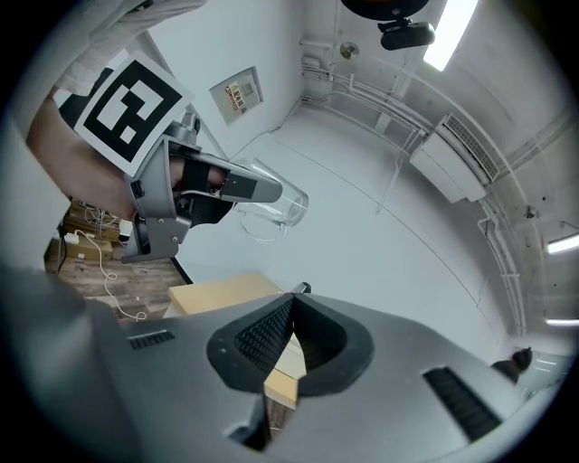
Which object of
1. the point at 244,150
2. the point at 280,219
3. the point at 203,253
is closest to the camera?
the point at 280,219

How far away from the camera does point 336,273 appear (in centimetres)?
121.2

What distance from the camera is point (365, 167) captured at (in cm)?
143.3

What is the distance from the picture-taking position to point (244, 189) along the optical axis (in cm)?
12.9

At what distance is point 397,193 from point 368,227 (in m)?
0.599

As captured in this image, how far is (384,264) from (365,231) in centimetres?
39.0

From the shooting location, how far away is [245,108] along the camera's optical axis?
45.69 inches

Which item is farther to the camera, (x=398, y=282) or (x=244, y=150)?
(x=244, y=150)

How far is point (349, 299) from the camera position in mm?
1144

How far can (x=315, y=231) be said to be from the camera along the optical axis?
51.89 inches

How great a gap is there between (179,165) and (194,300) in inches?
17.51

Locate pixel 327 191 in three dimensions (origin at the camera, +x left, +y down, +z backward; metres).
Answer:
(-0.389, -0.418, -1.405)

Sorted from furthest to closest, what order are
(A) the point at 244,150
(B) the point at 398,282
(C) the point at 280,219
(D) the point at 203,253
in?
(A) the point at 244,150 > (D) the point at 203,253 > (B) the point at 398,282 > (C) the point at 280,219

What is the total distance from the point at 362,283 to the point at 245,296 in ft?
3.498

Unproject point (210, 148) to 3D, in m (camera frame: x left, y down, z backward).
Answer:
(0.855, -0.862, -1.195)

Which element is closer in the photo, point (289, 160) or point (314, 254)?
point (314, 254)

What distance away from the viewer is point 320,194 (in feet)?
4.602

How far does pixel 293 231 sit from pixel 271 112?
1.557m

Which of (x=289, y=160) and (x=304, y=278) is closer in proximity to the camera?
(x=304, y=278)

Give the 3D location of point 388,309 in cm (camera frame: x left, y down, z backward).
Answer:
(-96.6, 79.1, -108.2)

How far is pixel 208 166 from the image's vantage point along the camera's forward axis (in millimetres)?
102

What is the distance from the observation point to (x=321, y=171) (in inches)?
57.72

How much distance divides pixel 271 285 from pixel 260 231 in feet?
1.779
